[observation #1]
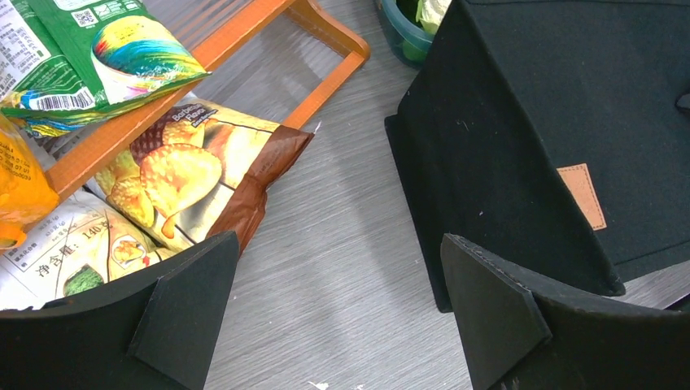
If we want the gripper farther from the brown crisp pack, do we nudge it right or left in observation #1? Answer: Right
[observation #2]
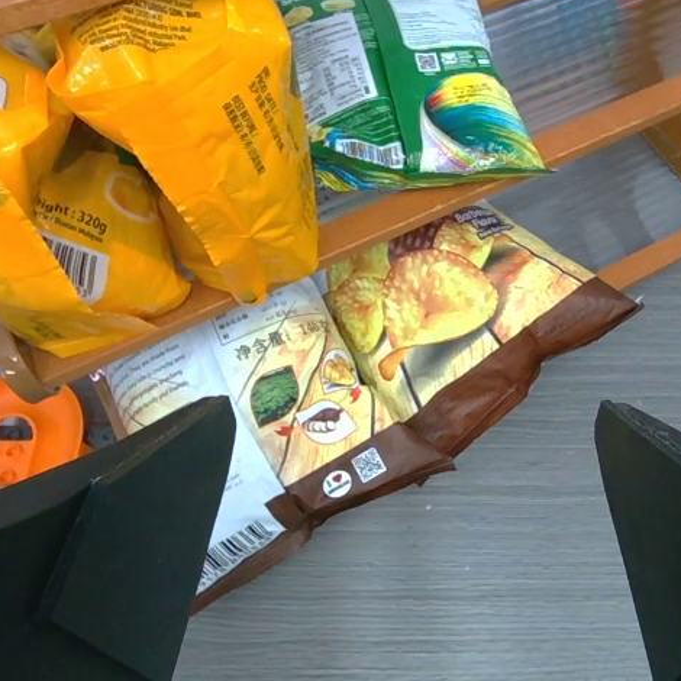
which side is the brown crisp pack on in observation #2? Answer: Right
